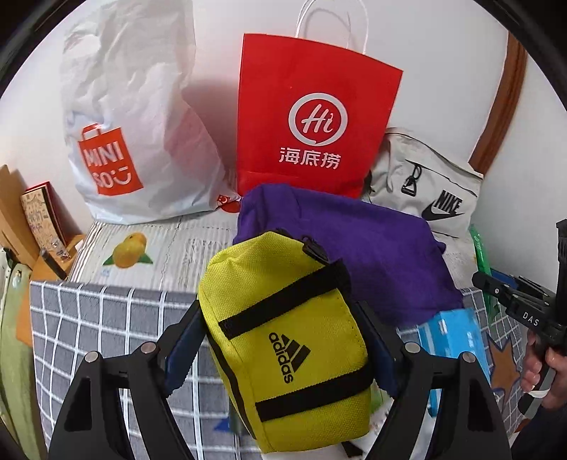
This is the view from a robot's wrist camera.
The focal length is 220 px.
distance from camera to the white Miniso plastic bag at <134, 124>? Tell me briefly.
Measured from the camera, the white Miniso plastic bag at <134, 124> is 6.4 in away.

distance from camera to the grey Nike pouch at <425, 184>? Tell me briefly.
Measured from the camera, the grey Nike pouch at <425, 184> is 13.4 in away.

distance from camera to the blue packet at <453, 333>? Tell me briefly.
Measured from the camera, the blue packet at <453, 333> is 7.6 in away.

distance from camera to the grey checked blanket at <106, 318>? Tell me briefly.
Measured from the camera, the grey checked blanket at <106, 318> is 7.3 in away.

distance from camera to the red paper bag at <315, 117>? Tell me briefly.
Measured from the camera, the red paper bag at <315, 117> is 10.4 in away.

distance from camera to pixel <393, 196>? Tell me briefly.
Measured from the camera, pixel <393, 196> is 14.4 in away.

